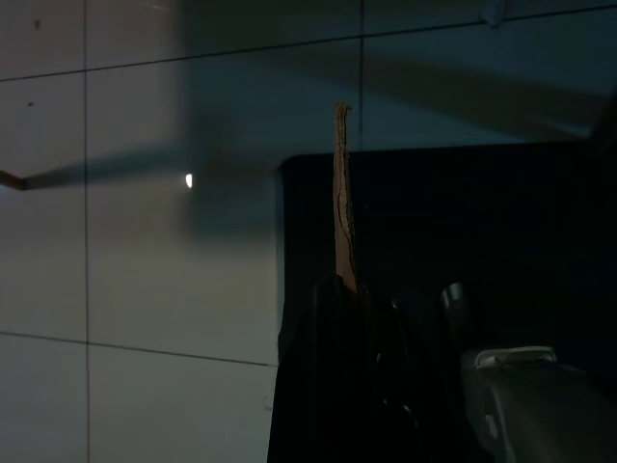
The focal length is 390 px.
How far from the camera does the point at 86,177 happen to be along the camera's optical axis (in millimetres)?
832

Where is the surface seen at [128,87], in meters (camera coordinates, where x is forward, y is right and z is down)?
(0.808, -0.385, -0.296)

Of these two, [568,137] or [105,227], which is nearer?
[568,137]

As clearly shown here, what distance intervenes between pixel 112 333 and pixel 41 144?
17.62 inches

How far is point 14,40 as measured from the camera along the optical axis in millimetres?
876

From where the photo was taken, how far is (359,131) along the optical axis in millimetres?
672

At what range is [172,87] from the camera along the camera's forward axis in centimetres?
78.1

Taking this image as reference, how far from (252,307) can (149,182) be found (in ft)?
1.097

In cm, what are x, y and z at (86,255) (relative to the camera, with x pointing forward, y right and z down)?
(83.0, -48.7, 5.5)

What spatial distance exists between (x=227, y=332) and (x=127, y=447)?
35.0 centimetres

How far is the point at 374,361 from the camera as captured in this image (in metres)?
0.073

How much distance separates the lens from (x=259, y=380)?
2.341 feet

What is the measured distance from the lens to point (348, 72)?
0.680 meters

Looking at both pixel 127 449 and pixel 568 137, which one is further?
pixel 127 449

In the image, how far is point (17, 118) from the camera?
873 mm

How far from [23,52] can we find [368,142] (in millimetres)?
813

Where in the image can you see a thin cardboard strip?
(342,194)

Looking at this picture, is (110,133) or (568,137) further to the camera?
(110,133)
